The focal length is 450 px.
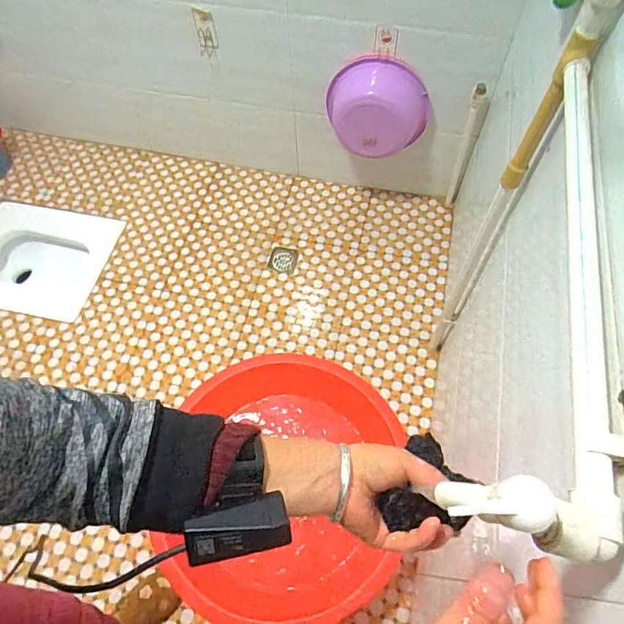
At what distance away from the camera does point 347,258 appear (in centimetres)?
152.0

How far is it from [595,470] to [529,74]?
1.09m

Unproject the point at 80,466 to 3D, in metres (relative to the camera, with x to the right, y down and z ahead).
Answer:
(-0.153, 0.103, 0.299)

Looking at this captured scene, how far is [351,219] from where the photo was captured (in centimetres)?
158.8

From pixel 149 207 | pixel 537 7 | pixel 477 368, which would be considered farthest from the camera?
pixel 149 207

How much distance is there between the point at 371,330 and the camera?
1390 mm

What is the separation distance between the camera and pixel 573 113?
523 mm

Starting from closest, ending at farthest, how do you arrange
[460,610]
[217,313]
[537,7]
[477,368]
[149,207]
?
[460,610]
[537,7]
[477,368]
[217,313]
[149,207]

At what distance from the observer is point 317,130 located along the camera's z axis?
1.57 metres

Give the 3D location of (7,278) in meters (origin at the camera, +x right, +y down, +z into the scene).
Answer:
(-1.108, -0.121, 1.645)

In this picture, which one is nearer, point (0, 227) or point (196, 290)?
point (196, 290)

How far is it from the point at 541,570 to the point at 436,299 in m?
1.19

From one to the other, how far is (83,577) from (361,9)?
1542mm

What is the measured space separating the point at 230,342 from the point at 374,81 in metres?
0.84

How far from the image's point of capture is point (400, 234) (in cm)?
155.8

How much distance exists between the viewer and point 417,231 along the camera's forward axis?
155.0 cm

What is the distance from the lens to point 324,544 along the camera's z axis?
3.591 ft

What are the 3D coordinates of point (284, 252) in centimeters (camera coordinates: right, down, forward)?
(-9.4, -20.5, 155.3)

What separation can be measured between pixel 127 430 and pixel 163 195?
1.52 m

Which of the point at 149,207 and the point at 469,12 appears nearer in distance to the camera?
the point at 469,12

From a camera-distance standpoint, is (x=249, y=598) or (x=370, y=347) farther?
(x=370, y=347)

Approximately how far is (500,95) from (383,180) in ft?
1.64

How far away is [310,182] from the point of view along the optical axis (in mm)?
1684
